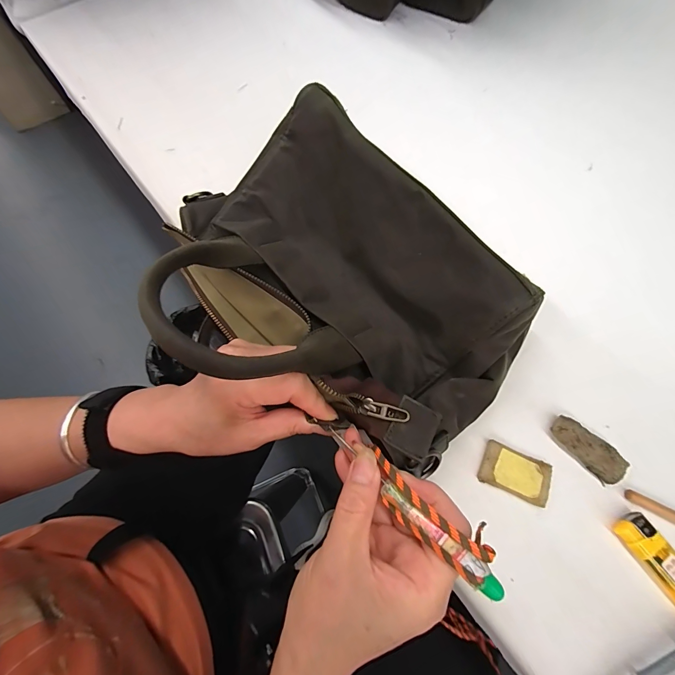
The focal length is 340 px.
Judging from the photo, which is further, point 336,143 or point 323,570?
point 336,143

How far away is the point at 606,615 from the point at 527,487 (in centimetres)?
8.6

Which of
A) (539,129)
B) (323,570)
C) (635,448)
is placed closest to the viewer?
(323,570)

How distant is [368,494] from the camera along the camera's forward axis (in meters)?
0.186

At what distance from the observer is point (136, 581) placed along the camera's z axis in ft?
0.984

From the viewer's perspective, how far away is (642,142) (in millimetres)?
380

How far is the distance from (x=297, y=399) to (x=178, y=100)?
474 mm

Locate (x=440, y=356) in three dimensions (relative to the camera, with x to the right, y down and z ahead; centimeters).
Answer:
(7.6, 1.4, 24.7)

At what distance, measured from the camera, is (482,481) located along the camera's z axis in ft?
0.803

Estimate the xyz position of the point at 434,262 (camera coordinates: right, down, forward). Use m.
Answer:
(0.065, -0.050, 0.226)

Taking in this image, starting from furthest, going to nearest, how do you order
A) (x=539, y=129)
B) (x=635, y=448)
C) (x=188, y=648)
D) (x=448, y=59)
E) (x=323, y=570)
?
(x=448, y=59) → (x=539, y=129) → (x=188, y=648) → (x=635, y=448) → (x=323, y=570)

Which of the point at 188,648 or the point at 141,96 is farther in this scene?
the point at 141,96

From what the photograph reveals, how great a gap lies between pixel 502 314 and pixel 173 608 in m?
0.373

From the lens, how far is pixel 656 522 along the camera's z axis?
0.234 meters

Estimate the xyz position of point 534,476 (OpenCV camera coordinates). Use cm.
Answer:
(14.1, 10.0, 24.1)

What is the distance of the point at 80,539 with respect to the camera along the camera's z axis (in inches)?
12.60

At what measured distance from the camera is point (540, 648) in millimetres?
210

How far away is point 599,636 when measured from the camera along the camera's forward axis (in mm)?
213

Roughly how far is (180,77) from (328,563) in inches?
23.00

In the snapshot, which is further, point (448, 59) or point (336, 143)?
point (448, 59)

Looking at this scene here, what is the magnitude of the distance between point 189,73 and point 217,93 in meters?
0.041

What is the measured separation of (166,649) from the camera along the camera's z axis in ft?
0.908

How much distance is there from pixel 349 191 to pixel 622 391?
27.4cm
